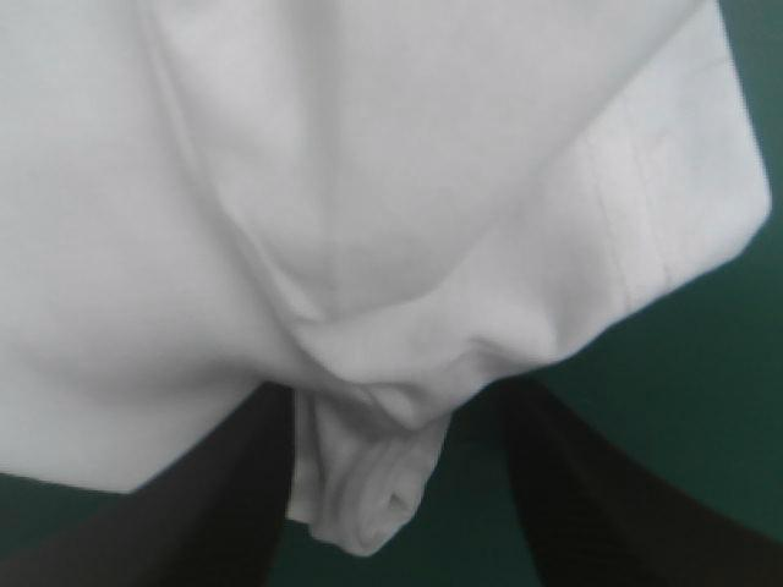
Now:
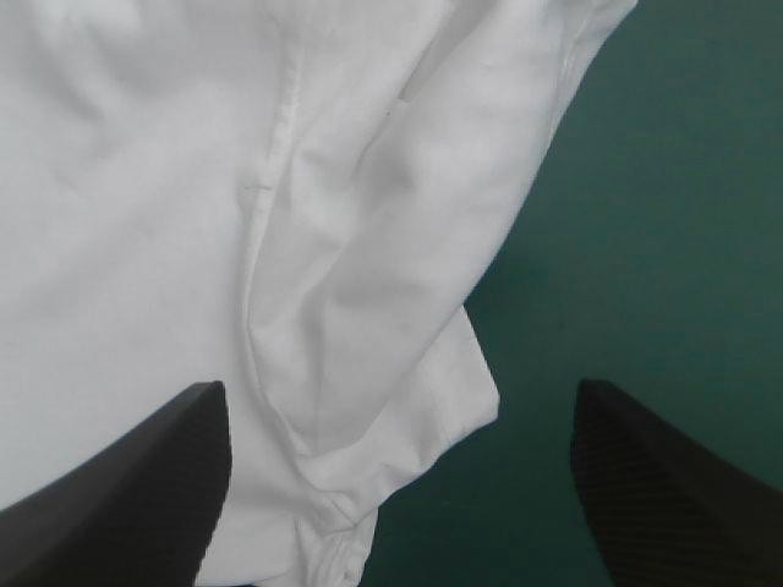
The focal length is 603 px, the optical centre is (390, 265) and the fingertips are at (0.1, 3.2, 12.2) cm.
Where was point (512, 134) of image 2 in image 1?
out of view
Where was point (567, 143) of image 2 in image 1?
out of view
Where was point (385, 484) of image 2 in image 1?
[479, 374]
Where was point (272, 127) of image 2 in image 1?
out of view
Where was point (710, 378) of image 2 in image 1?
out of view
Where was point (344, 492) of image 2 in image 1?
[393, 384]
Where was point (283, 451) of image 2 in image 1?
[268, 307]
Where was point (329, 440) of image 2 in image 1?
[363, 290]
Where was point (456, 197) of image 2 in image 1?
out of view
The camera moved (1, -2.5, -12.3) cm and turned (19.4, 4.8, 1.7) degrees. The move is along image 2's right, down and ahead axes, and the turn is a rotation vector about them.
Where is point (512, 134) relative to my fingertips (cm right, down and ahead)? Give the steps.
Same point in image 1: out of view, so can't triangulate
Estimated depth ≈ 18.9 cm
Right of the camera = (x - centre x) · depth / focal length = (512 - 390) · 18.9 / 603 = 3.8 cm
Down from the camera = (y - centre y) · depth / focal length = (134 - 265) · 18.9 / 603 = -4.1 cm
Offset = (right, down, depth) - fingertips = (3.8, -4.1, 18.9) - (0.1, 3.2, 12.2) = (3.7, -7.3, 6.7) cm
Between the fingers? no
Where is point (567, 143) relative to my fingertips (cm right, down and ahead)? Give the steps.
Same point in image 1: out of view, so can't triangulate
Estimated depth ≈ 21.1 cm
Right of the camera = (x - centre x) · depth / focal length = (567 - 390) · 21.1 / 603 = 6.2 cm
Down from the camera = (y - centre y) · depth / focal length = (143 - 265) · 21.1 / 603 = -4.3 cm
Offset = (right, down, depth) - fingertips = (6.2, -4.3, 21.1) - (0.1, 3.2, 12.2) = (6.1, -7.5, 8.9) cm
Between the fingers? no
